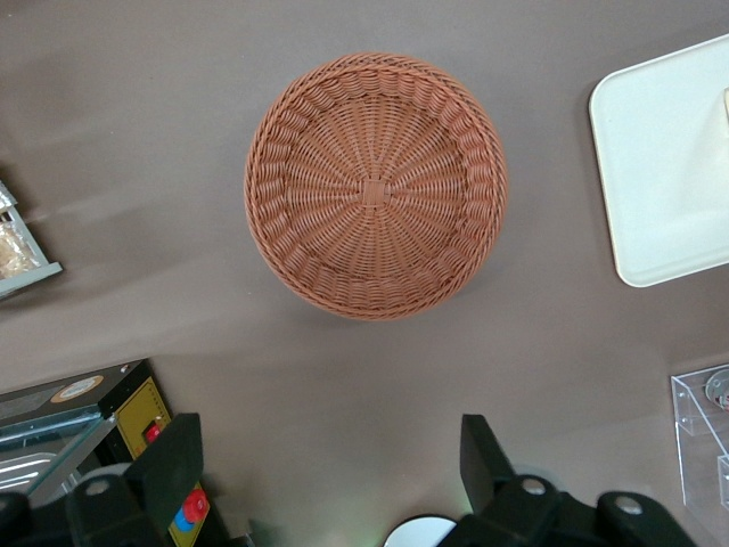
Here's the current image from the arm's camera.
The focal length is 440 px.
Can you tell how far the bare basket seen at column 376, row 185 is from the camera? (in meters)
0.531
How much depth separates point column 600, row 503 from point column 535, row 64? (in meters)
0.405
